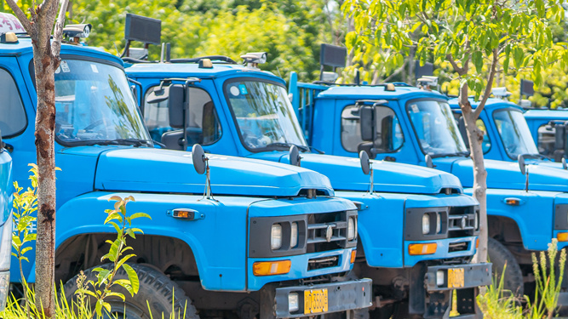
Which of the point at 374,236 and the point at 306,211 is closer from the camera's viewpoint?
the point at 306,211

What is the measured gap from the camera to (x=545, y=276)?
12223mm

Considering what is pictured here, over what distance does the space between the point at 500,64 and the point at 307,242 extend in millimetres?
5822

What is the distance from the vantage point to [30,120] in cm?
840

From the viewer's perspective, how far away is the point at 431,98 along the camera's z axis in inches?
515

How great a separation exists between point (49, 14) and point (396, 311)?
5.14 meters

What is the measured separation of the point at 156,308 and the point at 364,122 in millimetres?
5184

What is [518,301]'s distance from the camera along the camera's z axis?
13077 mm

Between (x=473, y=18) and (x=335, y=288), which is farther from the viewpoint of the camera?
(x=473, y=18)

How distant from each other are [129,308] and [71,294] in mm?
426

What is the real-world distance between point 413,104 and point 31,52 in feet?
17.8

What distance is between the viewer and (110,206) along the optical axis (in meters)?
8.09

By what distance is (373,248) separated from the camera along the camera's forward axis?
10386 millimetres

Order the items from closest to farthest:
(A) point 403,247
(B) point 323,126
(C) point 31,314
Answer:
(C) point 31,314, (A) point 403,247, (B) point 323,126

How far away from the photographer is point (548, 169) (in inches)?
554

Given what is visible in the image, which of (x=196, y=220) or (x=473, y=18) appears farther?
(x=473, y=18)

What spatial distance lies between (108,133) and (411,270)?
10.5ft

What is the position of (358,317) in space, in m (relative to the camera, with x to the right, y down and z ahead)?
(0.62, 1.32, 9.83)

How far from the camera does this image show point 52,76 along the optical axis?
7.11 metres

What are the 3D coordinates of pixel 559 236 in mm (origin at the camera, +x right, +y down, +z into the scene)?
(3110, 865, 13347)

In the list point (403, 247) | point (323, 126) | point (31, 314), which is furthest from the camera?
point (323, 126)

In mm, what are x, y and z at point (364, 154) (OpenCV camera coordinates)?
(711, -46, 10311)

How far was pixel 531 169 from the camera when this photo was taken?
1397 cm
